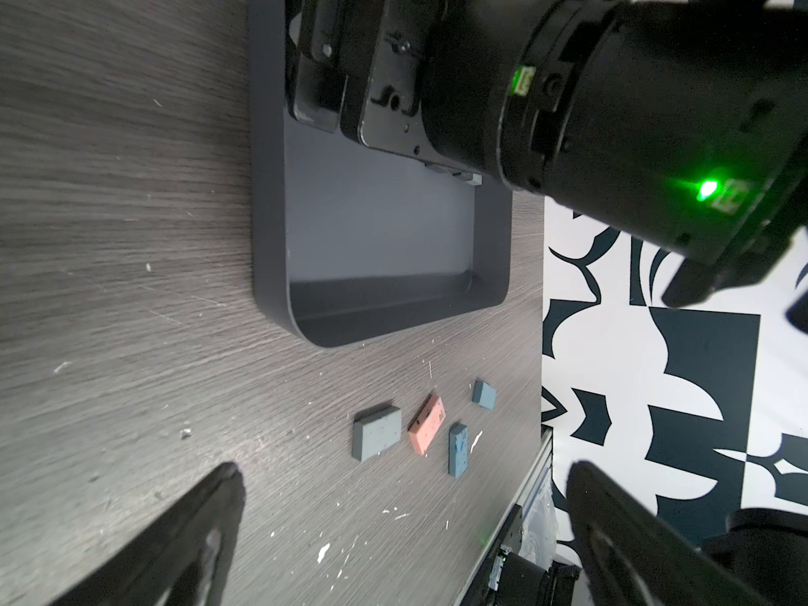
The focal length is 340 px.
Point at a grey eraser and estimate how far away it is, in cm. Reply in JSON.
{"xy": [377, 434], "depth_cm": 25.0}
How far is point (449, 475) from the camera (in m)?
0.37
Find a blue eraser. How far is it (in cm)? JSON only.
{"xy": [459, 450], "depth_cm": 36.2}
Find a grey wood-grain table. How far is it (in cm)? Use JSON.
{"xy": [62, 262], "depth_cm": 11.9}
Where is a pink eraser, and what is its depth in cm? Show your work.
Location: (425, 430)
Endpoints: (413, 447), (440, 398)
Span in pixels = √((440 - 413)² + (447 - 398)²) = 56 px
Real span ≈ 4.9 cm
Distance = focal length · real span / span in pixels = 340 · 4.9 / 56 = 29.8 cm
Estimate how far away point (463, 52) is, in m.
0.11
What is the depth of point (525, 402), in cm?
58.0
